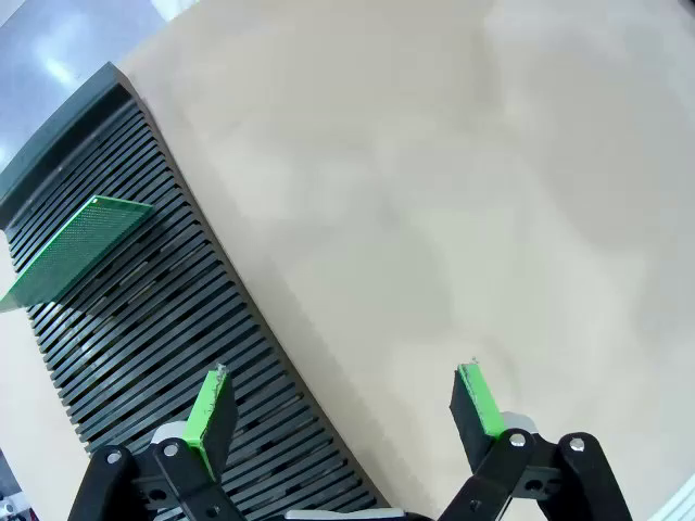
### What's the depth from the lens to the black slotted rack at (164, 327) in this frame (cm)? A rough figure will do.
23 centimetres.

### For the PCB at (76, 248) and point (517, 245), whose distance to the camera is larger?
It would be point (517, 245).

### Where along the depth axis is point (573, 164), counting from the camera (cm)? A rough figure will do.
25 centimetres or so.

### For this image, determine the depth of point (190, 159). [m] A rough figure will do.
It's about 0.27 metres away.

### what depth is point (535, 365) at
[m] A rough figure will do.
That's 0.23 metres.

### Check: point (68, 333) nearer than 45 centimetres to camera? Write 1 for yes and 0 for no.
1

